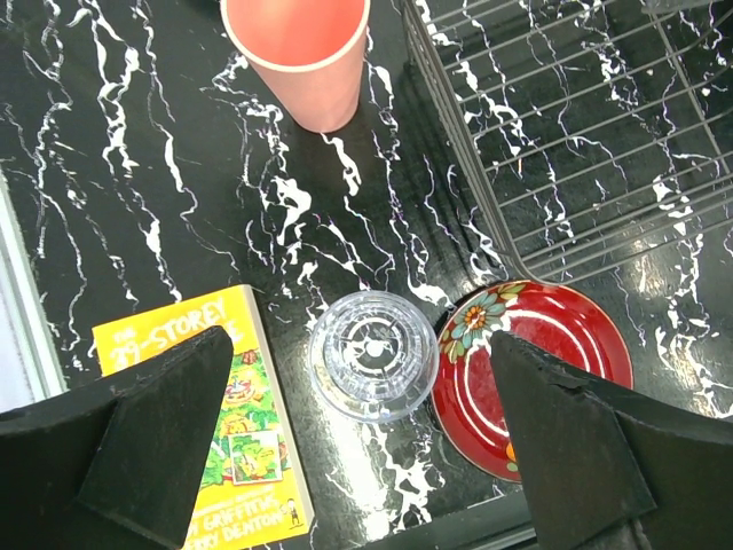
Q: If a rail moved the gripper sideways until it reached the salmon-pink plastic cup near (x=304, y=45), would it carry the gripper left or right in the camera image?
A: Left
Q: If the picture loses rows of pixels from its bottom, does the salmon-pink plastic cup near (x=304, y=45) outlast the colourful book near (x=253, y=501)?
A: Yes
